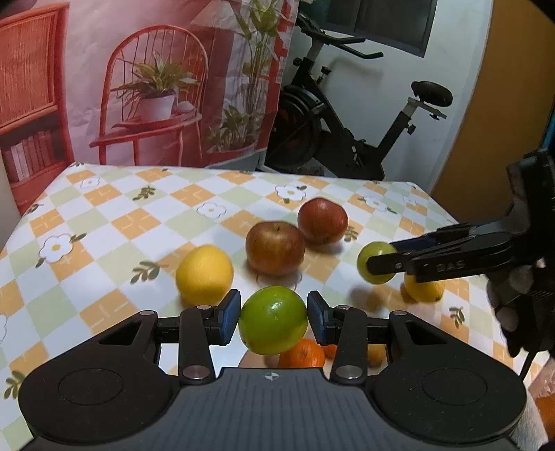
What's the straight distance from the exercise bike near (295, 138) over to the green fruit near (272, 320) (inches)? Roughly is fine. 54 in or so.
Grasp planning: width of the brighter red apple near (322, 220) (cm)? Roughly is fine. The brighter red apple near (322, 220): about 7 cm.
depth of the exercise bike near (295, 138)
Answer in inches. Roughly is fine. The depth is 54 in.
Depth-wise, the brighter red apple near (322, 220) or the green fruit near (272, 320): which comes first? The green fruit, by the look of it.
